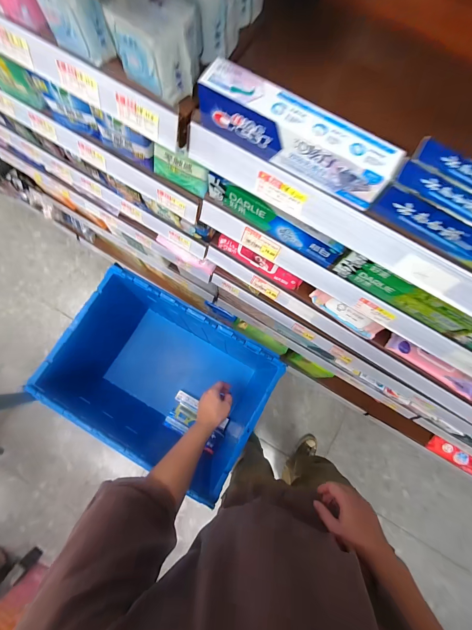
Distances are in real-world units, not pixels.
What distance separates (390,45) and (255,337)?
0.967 meters

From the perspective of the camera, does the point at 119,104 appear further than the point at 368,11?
No

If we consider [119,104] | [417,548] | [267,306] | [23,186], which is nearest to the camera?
[119,104]

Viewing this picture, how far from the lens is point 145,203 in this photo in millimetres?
627

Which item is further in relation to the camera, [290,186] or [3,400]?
[3,400]

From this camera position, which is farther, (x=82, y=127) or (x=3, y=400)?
(x=3, y=400)

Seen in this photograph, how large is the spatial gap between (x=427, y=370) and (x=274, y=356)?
0.352m

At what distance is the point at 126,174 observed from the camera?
522mm

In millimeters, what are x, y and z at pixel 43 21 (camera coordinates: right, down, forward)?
(-231, -351, 318)

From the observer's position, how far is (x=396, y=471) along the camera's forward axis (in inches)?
58.89

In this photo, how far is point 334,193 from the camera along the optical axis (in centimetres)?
29.5

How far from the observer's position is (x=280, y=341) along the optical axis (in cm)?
118.3

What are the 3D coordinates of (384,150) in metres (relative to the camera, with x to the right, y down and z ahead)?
(0.144, -0.159, 0.257)

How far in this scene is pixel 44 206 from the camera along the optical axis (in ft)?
4.439

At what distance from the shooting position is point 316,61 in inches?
17.90

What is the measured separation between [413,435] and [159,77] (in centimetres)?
174.1

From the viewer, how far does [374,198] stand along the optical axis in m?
0.275

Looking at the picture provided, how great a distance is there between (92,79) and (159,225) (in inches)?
14.01

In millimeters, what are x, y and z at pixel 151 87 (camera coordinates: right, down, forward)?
(-97, -262, 306)

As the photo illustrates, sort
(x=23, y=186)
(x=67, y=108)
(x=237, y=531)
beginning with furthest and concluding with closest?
(x=23, y=186) → (x=67, y=108) → (x=237, y=531)

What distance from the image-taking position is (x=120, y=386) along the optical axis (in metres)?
1.093

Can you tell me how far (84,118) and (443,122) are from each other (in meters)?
0.643

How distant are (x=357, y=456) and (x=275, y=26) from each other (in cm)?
178.6
